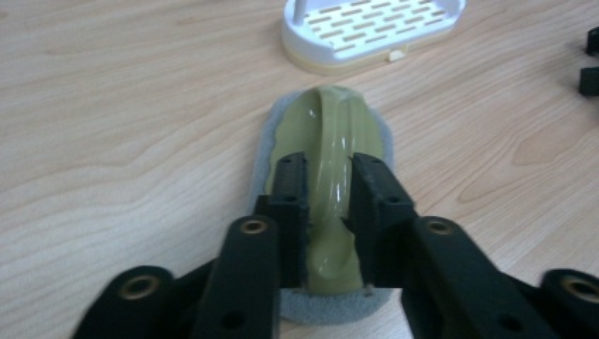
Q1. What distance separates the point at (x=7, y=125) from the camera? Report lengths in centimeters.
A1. It's 18.5 cm away.

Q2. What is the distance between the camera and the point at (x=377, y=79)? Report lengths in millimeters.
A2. It's about 240 mm away.

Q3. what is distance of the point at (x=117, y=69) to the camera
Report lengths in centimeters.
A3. It's 21.5 cm away.

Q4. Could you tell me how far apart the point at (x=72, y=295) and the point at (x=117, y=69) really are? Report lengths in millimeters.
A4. They're about 149 mm apart.

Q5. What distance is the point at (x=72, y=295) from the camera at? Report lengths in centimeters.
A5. That's 14.6 cm.

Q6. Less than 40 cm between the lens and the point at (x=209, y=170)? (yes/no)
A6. Yes.

